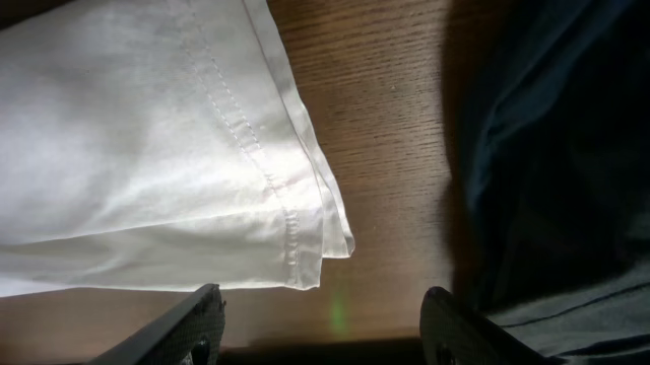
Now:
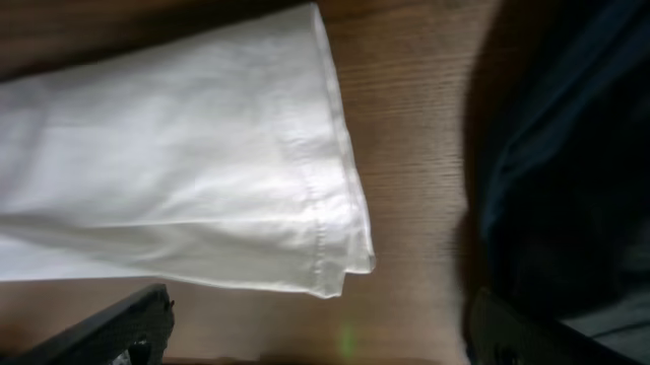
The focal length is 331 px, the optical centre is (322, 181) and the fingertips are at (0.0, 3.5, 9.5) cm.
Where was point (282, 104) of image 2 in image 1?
[215, 81]
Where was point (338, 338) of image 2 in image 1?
[330, 317]
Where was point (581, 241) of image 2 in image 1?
[579, 208]
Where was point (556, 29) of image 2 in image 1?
out of view
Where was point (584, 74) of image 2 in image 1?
[586, 10]
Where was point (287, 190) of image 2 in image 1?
[242, 180]
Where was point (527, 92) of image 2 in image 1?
[515, 38]
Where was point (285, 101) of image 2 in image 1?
[218, 77]
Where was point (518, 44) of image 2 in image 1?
out of view
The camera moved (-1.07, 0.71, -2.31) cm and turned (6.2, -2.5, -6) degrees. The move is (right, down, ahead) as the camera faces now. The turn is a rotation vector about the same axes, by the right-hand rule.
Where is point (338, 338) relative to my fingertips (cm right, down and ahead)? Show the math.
Same point in image 1: (330, 317)
Lens distortion: small
Without the rotation = (330, 317) rotated by (-6.2, 2.5, 6) degrees = (328, 362)
Disparity in y = 362 - 338 = 24 px
Pixels from centre = 362 - 181 = 181 px
Depth = (focal length * move down - pixels from centre * move ahead) / disparity = (331 * 0.71 - 181 * (-2.31)) / 24 = (235.01 - (-418.11)) / 24 = 653.12 / 24 = 27.2 cm
Right of the camera = (x - centre x) * depth / focal length = (338 - 322) * 27.2 / 331 = 1.3 cm
Down from the camera = (y - centre y) * depth / focal length = (338 - 181) * 27.2 / 331 = 12.9 cm
Offset = (right, down, depth) - fingertips = (1.3, 12.9, 27.2) - (0.0, 3.5, 9.5) = (1.3, 9.4, 17.7) cm
Would closing now pinch that exact spot? no
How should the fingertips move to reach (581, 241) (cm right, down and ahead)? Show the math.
Same point in image 1: (579, 208)
Lens distortion: small
Without the rotation = (579, 208) rotated by (-6.2, 2.5, 6) degrees = (602, 275)
Disparity in y = 275 - 241 = 34 px
Pixels from centre = 275 - 181 = 94 px
Depth = (focal length * move down - pixels from centre * move ahead) / disparity = (331 * 0.71 - 94 * (-2.31)) / 34 = (235.01 - (-217.14)) / 34 = 452.15 / 34 = 13.3 cm
Right of the camera: about 10.6 cm
Down from the camera: about 2.5 cm
Offset = (right, down, depth) - fingertips = (10.6, 2.5, 13.3) - (0.0, 3.5, 9.5) = (10.6, -1.0, 3.8) cm
Would closing now pinch that exact spot? no
